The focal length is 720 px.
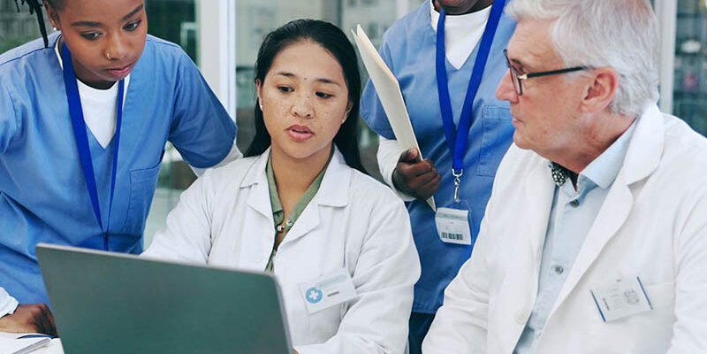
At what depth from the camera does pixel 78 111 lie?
1.79m

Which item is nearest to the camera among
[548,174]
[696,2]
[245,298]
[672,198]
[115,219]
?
[245,298]

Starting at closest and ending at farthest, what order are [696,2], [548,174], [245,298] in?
1. [245,298]
2. [548,174]
3. [696,2]

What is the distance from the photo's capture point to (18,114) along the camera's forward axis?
68.3 inches

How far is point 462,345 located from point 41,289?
3.51 feet

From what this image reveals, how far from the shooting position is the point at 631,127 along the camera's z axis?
133 cm

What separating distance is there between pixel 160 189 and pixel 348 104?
1403 millimetres

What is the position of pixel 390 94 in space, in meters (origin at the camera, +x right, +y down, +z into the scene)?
(0.09, -0.19, 1.67)

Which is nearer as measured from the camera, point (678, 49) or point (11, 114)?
point (11, 114)

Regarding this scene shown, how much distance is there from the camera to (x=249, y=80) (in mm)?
3355

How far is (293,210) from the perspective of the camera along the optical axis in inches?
67.9

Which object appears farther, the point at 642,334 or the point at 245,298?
the point at 642,334

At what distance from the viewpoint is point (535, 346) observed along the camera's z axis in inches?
54.1

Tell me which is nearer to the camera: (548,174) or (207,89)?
(548,174)

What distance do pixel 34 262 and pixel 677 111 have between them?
11.0 feet

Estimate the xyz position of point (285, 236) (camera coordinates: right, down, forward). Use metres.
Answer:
(-0.16, 0.14, 1.69)

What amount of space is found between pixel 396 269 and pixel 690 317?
628mm

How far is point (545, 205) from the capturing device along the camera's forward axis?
1449 mm

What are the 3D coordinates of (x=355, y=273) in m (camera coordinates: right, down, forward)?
(0.00, 0.22, 1.61)

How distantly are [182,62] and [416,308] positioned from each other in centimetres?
94

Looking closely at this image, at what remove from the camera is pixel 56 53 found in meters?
1.81

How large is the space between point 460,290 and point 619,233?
432mm

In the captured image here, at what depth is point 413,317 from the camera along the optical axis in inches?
79.4
